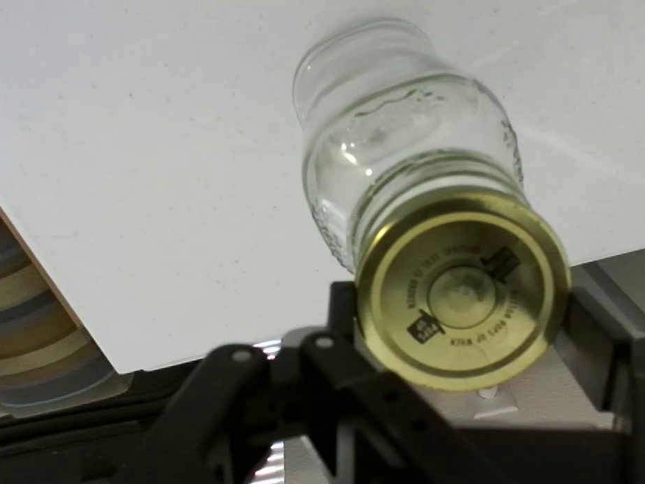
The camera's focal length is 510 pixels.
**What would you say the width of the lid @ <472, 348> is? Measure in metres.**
0.063 metres

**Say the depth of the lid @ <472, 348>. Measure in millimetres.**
155 millimetres

